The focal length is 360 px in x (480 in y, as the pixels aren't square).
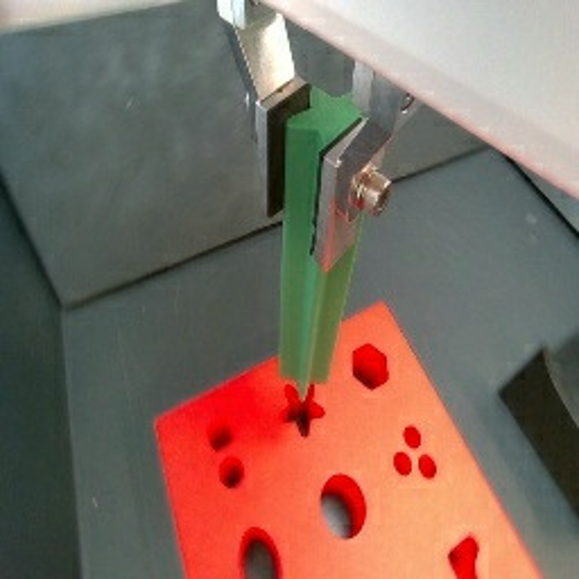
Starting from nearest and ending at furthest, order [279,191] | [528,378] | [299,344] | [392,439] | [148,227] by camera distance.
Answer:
[279,191] → [299,344] → [392,439] → [528,378] → [148,227]

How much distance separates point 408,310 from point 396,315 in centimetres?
1.5

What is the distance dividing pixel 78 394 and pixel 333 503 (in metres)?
0.26

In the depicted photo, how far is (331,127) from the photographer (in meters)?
0.13

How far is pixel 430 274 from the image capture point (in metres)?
0.44

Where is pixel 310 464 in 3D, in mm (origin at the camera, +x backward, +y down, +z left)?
(-283, 104, -23)

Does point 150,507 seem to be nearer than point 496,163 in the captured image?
Yes

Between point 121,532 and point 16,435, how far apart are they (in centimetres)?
10.1

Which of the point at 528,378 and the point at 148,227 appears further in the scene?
the point at 148,227

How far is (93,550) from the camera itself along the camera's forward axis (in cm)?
29.1

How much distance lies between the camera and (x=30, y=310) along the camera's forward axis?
337mm

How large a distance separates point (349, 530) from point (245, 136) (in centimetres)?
33.3

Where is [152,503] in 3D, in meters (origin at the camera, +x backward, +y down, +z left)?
(-0.309, 0.139, 0.114)

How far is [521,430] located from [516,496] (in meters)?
0.05

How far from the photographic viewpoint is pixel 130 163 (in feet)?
1.27

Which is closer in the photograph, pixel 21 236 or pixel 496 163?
pixel 21 236

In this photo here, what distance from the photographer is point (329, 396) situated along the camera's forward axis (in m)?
0.31

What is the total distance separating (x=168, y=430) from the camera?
289 mm

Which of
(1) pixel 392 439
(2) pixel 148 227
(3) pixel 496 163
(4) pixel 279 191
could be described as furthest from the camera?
(3) pixel 496 163

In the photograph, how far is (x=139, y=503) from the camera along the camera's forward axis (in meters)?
0.31

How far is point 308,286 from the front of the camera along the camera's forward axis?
169 mm

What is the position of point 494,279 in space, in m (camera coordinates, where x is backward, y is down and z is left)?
(-0.441, -0.012, -0.266)

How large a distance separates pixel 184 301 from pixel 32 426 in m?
0.17
